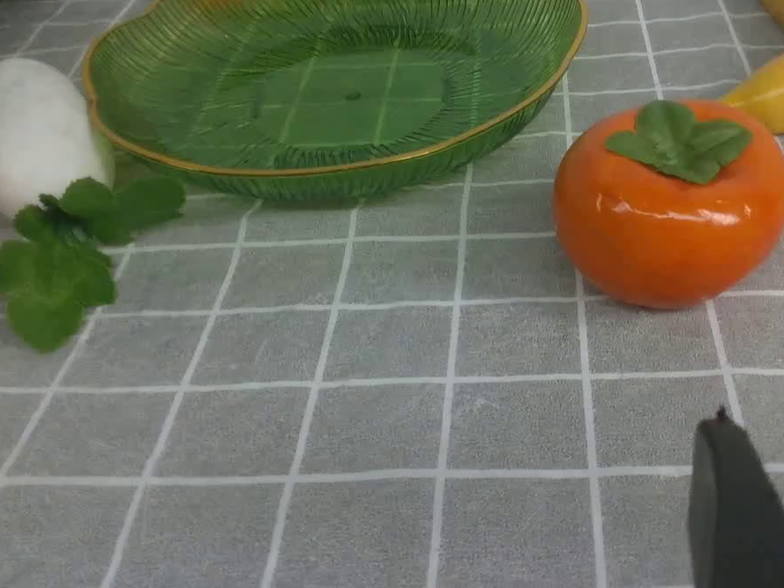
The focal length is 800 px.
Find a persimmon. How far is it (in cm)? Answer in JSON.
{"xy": [672, 209], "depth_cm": 25.2}
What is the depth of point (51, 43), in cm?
50.7
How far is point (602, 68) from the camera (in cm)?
43.4
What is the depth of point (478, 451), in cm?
25.8
